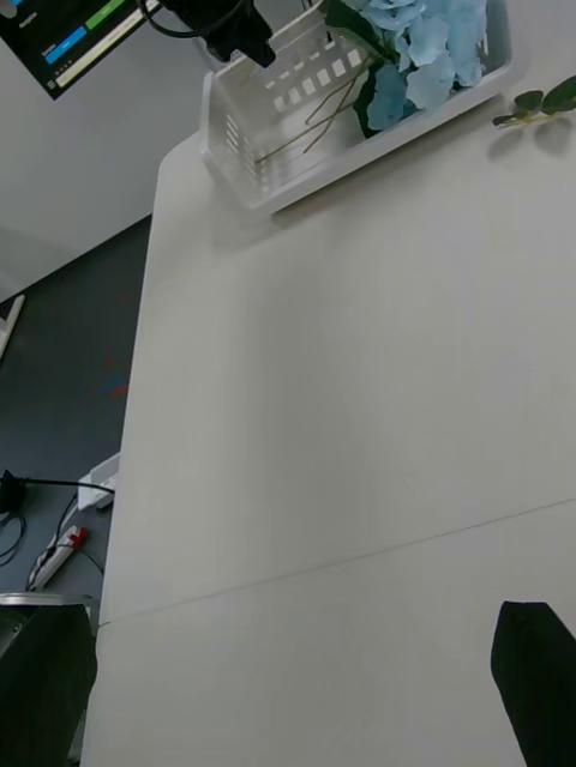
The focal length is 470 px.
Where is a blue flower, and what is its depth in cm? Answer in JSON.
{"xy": [389, 102], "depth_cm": 52.6}
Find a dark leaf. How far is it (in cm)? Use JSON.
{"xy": [533, 100], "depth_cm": 49.1}
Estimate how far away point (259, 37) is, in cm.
51.4
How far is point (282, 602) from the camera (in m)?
0.35
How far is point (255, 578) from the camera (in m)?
0.37
